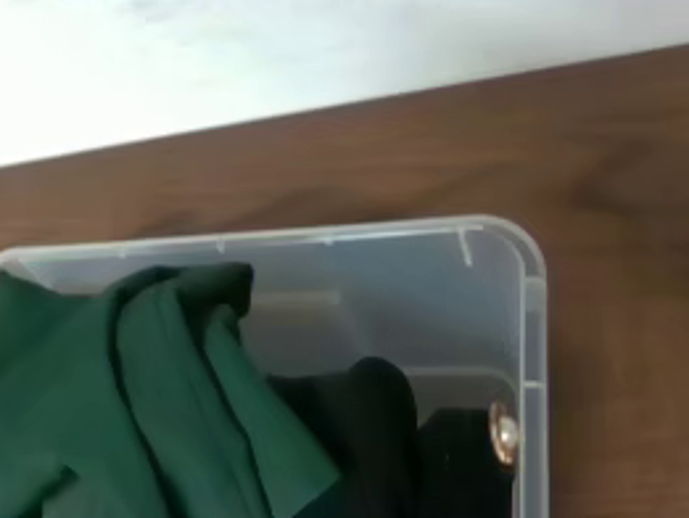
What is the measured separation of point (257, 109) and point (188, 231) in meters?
0.095

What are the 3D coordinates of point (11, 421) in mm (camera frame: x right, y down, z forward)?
(-138, 67, 340)

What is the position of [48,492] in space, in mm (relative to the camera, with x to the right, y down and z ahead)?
(-118, 93, 326)

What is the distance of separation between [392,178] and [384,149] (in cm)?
2.3

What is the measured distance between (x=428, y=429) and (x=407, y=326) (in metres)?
0.086

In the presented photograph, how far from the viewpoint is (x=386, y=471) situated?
31.4 centimetres

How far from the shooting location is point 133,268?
407 mm

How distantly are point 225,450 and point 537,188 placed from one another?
0.909ft

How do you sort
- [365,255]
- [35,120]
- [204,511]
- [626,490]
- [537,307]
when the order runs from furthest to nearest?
[35,120] > [626,490] > [365,255] > [537,307] > [204,511]

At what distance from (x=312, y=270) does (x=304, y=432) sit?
101 mm

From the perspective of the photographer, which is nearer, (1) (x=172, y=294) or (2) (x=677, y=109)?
(1) (x=172, y=294)

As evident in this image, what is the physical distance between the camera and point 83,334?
35.2 cm

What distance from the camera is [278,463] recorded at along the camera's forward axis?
0.303m

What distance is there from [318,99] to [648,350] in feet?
0.853

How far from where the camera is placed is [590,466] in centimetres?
42.9

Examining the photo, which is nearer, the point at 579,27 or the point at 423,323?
the point at 423,323

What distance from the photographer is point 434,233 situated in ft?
1.189

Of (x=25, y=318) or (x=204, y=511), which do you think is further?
(x=25, y=318)

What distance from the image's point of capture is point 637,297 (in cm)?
46.4

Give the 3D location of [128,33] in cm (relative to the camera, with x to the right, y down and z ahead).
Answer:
(-13.2, -13.6, 51.7)

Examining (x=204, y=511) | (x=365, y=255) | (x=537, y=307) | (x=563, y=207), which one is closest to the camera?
(x=204, y=511)

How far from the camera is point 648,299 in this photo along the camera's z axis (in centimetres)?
46.2

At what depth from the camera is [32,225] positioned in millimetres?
599
